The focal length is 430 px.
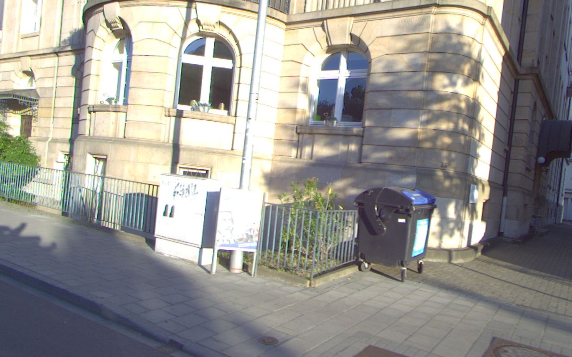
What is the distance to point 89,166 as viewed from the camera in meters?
12.0

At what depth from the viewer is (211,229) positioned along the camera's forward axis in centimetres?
713

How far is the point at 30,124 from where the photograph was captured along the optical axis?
799 inches

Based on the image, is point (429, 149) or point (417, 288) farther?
point (429, 149)

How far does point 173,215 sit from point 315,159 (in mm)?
4351

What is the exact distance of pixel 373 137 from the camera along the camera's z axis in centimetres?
973

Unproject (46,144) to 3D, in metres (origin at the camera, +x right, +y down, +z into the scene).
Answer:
(-9.65, -1.30, 18.38)

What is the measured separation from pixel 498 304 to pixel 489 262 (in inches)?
141

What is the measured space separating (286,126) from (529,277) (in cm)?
655

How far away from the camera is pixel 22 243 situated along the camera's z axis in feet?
24.9

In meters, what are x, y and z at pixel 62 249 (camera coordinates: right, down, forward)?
(-3.67, 1.14, 7.38)

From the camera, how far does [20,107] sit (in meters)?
20.7

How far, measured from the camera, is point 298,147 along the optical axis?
1107cm

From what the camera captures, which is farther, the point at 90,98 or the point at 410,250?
the point at 90,98

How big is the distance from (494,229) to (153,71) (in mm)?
10151

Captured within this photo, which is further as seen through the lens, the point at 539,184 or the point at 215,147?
the point at 539,184

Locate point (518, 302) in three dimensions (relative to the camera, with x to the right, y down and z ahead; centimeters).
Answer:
(349, 180, 612)

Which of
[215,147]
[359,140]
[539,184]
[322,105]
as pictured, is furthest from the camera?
[539,184]

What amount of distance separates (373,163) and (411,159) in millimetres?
924

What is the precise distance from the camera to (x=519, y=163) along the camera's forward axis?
12.7 metres

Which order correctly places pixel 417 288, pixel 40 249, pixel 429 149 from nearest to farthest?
pixel 417 288 → pixel 40 249 → pixel 429 149

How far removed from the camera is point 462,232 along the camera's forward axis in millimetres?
9196

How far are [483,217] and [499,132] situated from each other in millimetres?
2430
